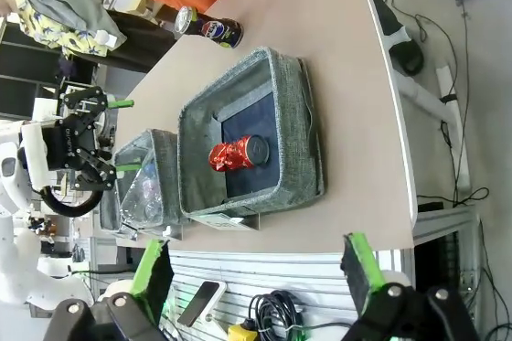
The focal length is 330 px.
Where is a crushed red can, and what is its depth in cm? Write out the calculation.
Location: (249, 151)
Edges: (234, 141), (242, 168)
Apparent span = sqrt((242 - 234)^2 + (168 - 141)^2) = 28 px
Actual span ≈ 4.8 cm
Depth = focal length * actual span / apparent span = 330 * 4.8 / 28 = 56.6 cm
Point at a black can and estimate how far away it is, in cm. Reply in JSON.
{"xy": [225, 31], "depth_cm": 64.1}
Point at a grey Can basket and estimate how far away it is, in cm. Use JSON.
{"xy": [293, 169], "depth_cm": 41.9}
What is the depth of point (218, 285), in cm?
84.8
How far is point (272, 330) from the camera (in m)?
0.668
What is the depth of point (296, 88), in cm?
45.5
